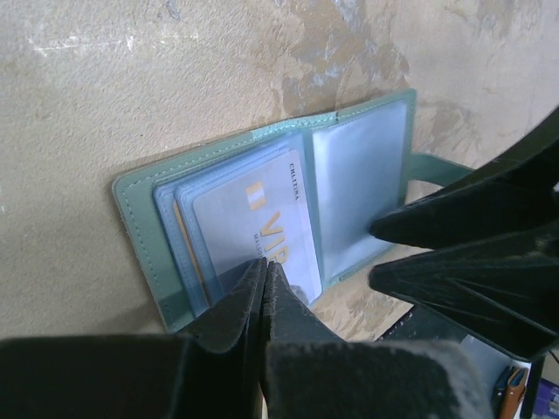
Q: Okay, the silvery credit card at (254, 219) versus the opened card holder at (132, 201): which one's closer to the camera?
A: I'd say the opened card holder.
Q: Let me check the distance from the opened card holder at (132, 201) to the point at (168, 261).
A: Straight line: 2.7 centimeters.
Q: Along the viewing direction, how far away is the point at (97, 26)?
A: Estimated at 9.8 centimeters.
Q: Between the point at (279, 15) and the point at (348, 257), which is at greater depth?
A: The point at (348, 257), it's more distant.
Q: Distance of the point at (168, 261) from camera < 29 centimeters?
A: Yes.
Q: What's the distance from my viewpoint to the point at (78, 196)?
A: Approximately 10.7 centimeters.
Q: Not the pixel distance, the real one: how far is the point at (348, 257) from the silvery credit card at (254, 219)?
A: ~8.1 centimeters
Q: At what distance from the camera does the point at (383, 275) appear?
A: 16.7 centimeters or so.
